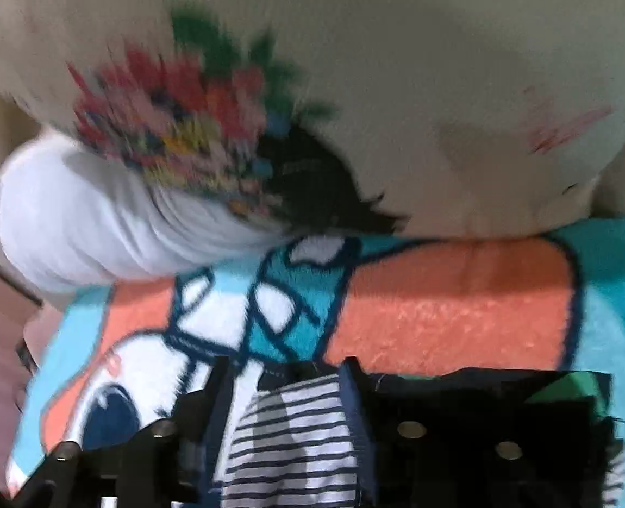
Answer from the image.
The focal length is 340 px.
How much distance lies between the point at (149, 126) and the point at (91, 174), point to point, in m? Round it. Number only.
Answer: 0.16
Is the point at (331, 154) nearer to the camera than the point at (167, 481), or the other way round?
Answer: point at (167, 481)
Compare the depth of the point at (452, 335) and the point at (91, 174). Which is farther?
Answer: point at (91, 174)
Give an estimate of the distance between the point at (167, 481) and the point at (568, 222). Give it in m. Round it. Number only.
Answer: 0.21
Say the depth of the point at (568, 222). Give it in m. Round it. Number only.
Answer: 0.15
what is distance of the point at (264, 262) to the camera
Give it in m. Round it. Number only.
Answer: 0.24
How far off is the point at (264, 262) from the point at (452, 335), in m? Round it. Number only.
Answer: 0.14
Could you estimate how far the point at (149, 126) is from the camera, in m? Round it. Number only.
Answer: 0.10
